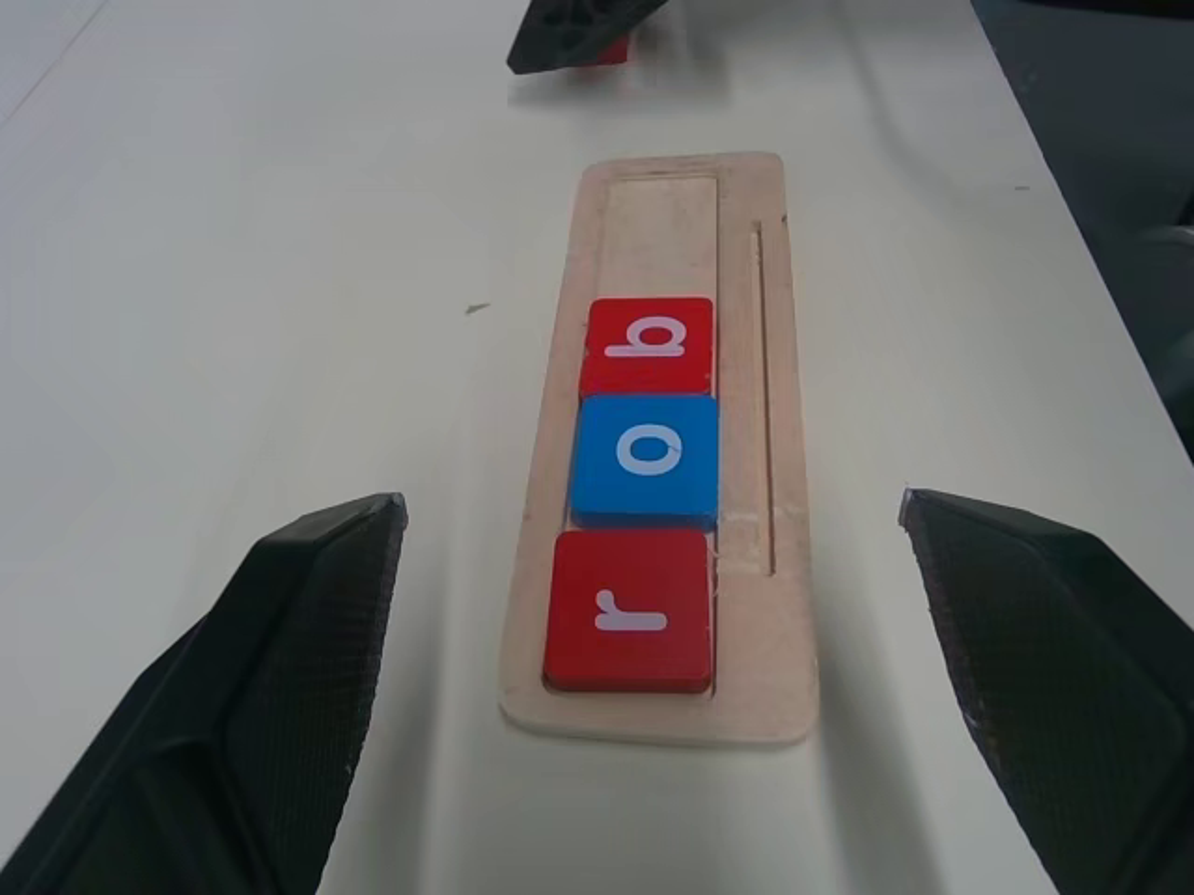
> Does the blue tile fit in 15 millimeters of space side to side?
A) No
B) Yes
A
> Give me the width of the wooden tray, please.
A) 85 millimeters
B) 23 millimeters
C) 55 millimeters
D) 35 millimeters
C
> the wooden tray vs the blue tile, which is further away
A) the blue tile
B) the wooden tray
B
